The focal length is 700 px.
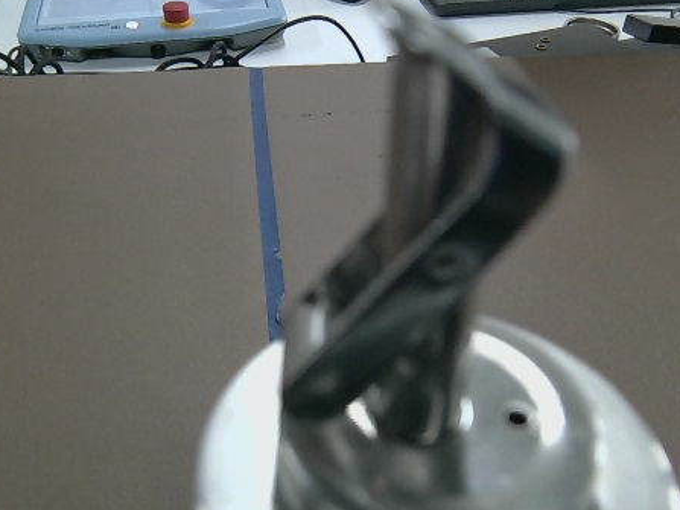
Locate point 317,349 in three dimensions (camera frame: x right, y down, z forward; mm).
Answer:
(-4, 18, 136)

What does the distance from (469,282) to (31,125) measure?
1.415ft

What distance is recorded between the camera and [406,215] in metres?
0.125

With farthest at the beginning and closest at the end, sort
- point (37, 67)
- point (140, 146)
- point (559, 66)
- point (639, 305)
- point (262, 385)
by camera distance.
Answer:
1. point (37, 67)
2. point (559, 66)
3. point (140, 146)
4. point (639, 305)
5. point (262, 385)

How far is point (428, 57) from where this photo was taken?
115 millimetres

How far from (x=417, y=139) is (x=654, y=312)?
0.280m

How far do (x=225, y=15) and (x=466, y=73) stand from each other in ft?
2.462

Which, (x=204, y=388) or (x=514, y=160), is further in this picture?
(x=204, y=388)

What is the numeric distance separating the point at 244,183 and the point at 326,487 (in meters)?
0.312

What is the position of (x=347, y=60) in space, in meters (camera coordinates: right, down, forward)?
(0.008, -0.217, 0.793)

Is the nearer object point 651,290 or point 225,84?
point 651,290

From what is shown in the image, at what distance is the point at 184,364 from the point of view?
0.318m

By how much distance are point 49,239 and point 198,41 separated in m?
0.451

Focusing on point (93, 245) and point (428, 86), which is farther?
point (93, 245)

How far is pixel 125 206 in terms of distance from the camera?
409 mm

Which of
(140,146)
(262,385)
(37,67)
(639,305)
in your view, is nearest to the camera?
(262,385)

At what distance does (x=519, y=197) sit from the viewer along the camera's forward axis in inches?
4.46

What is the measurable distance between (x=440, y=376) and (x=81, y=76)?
0.475 metres

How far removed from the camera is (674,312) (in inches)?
13.99

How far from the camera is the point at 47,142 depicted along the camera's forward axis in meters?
0.460

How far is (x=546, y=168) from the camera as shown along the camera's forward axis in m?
0.111

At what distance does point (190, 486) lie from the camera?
271mm

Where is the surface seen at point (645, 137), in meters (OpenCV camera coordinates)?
(0.208, -0.080, 0.487)
